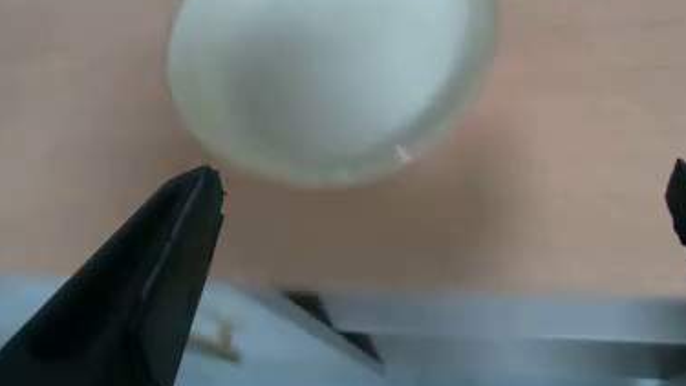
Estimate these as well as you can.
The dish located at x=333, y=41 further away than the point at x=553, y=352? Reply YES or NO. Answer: NO
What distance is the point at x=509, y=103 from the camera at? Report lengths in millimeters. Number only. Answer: 247
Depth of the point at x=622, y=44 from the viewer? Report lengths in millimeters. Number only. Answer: 246
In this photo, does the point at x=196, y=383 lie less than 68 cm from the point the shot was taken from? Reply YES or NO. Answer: NO
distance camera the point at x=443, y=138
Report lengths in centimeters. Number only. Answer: 23.1
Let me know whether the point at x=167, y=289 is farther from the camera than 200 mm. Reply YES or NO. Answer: NO
